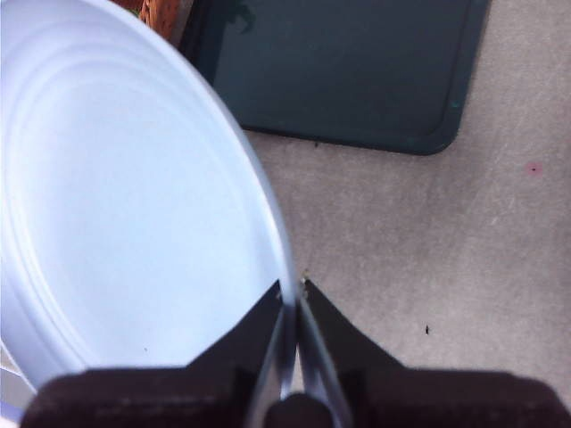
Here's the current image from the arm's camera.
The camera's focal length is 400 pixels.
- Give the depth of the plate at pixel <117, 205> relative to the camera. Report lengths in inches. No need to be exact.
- I'd say 7 in.
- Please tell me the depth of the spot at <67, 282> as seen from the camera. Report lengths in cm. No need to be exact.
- About 21 cm.
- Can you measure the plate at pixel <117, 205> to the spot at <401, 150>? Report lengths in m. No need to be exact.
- Looks like 0.21 m.
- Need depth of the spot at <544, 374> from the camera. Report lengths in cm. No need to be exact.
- I'd say 25 cm.
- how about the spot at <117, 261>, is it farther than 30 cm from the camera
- No.
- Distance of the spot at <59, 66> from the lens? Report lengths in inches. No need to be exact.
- The camera is 6 in from the spot at <59, 66>.
